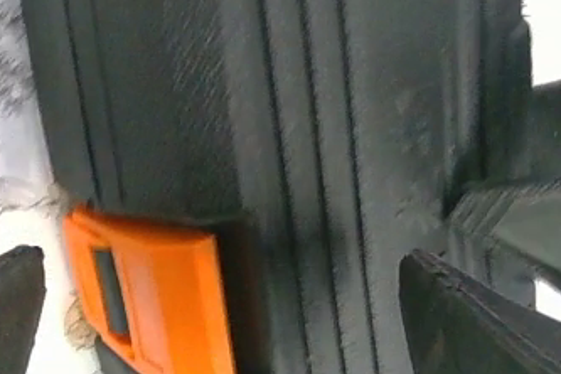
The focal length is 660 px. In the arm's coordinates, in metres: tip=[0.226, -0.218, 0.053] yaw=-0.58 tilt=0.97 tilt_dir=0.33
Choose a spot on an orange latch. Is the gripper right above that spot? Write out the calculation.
Orange latch: pixel (150, 285)
Going straight down, the gripper lands at: (218, 262)
Offset right in the picture ≈ -0.019 m
Offset up in the picture ≈ -0.002 m
Picture right, in the arm's axes = (cos(yaw), sin(yaw)) = (cos(-0.58), sin(-0.58)) = (0.836, -0.548)
Picture up, in the arm's axes = (-sin(yaw), cos(yaw)) = (0.548, 0.836)
Move = offset right × picture right + offset up × picture up = -0.019 × (0.836, -0.548) + (-0.002) × (0.548, 0.836) = (-0.017, 0.009) m
New position = tip + move = (0.226, -0.218) + (-0.017, 0.009) = (0.209, -0.209) m
Distance to move = √((-0.017)² + 0.009²) = 0.019 m
Lined up (within 0.02 m)? 0.019 < 0.02, so yes
